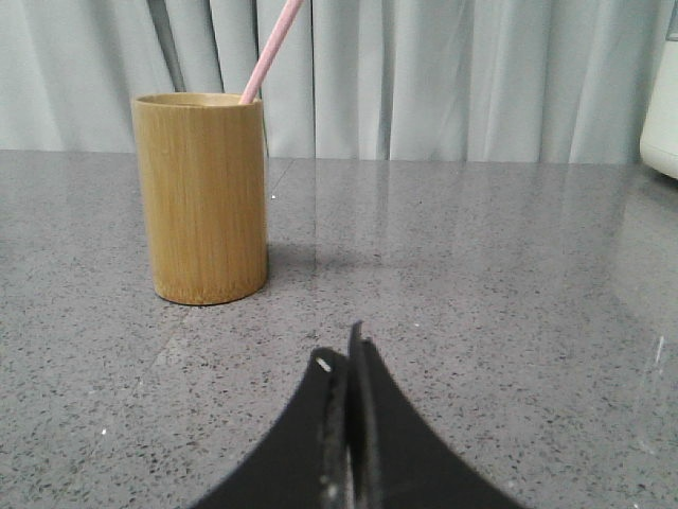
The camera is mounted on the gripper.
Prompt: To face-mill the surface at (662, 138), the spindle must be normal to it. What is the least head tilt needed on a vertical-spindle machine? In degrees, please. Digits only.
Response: 85

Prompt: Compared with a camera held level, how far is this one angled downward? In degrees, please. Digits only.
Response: 23

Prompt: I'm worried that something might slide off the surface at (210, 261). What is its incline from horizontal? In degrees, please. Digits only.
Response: 89

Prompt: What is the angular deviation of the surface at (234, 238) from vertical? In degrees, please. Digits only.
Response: 1

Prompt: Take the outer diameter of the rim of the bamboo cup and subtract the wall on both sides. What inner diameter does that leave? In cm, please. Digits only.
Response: 7.4

